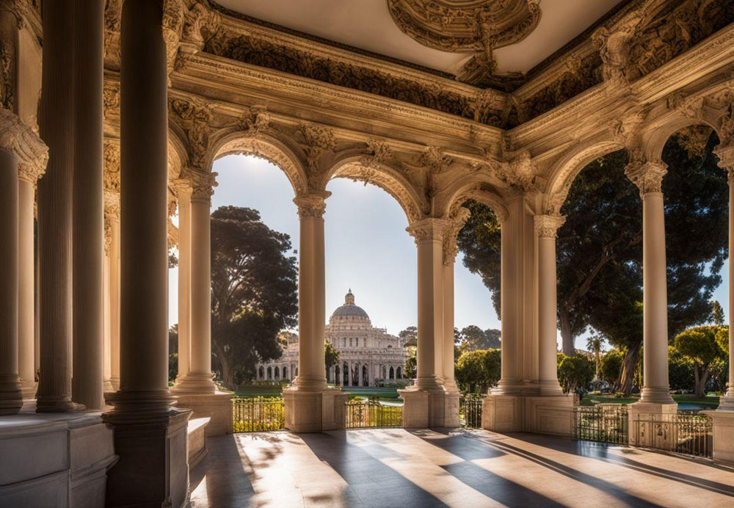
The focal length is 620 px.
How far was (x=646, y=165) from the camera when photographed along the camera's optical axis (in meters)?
21.2

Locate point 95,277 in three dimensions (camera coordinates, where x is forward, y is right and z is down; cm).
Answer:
(1009, -443, 38)

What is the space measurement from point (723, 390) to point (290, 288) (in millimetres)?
40972

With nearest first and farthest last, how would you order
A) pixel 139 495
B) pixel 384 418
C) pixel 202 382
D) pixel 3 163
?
pixel 139 495
pixel 3 163
pixel 202 382
pixel 384 418

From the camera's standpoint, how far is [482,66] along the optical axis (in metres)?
24.1

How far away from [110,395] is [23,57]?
9.54 meters

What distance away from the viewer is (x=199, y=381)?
20.5 meters

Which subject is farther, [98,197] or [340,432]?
[340,432]

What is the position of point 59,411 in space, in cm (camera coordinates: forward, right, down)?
(926, -460, 236)

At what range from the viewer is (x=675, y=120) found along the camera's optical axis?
20.2 metres

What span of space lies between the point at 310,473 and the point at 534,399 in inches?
516

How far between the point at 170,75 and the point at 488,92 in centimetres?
1323

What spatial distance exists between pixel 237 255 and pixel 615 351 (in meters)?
38.4

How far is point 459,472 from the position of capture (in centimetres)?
1475

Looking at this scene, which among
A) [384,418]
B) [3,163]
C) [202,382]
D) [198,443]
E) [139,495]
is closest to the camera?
[139,495]

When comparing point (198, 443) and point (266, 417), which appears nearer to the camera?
point (198, 443)

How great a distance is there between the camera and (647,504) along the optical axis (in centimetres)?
1163

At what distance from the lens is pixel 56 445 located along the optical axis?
712 cm

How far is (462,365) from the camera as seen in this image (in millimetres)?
43312

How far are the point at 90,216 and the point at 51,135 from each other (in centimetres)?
167

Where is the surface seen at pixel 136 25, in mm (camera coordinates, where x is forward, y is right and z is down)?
(10789, -4013, -3988)

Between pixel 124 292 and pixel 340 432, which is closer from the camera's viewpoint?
pixel 124 292

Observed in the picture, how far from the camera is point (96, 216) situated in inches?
406
